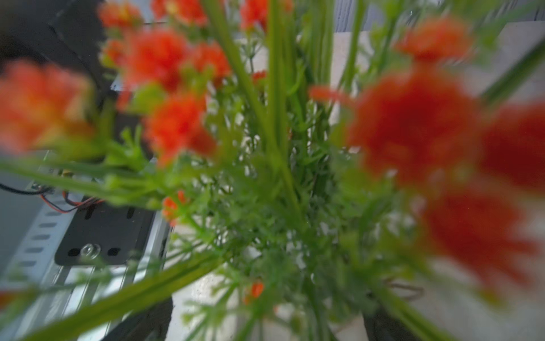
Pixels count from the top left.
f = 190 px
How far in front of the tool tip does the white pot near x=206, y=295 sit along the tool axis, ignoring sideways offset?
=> 3.3 cm.
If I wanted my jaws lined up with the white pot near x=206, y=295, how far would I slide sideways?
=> Left: 4.9 cm.
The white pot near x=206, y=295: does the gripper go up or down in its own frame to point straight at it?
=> Down.
